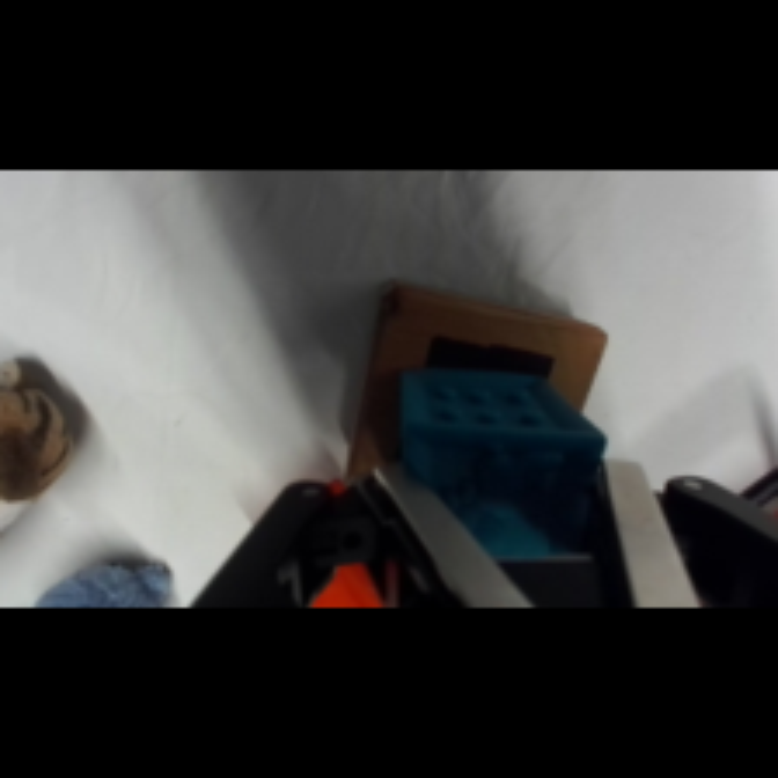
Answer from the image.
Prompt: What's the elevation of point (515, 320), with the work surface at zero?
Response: It's 3.7 cm up.

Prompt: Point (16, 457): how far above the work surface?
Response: It's 3.8 cm up.

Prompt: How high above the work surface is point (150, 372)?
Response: It's 0.0 cm up.

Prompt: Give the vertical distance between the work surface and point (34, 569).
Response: It's 0.0 cm up.

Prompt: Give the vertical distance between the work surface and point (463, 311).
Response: Its height is 3.7 cm.

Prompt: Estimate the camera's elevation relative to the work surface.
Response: It's 19.0 cm up.

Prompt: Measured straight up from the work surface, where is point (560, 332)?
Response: It's 3.8 cm up.

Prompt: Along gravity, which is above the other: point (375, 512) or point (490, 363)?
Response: Point (375, 512) is higher.

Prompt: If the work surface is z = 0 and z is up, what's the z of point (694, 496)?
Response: It's 10.1 cm up.

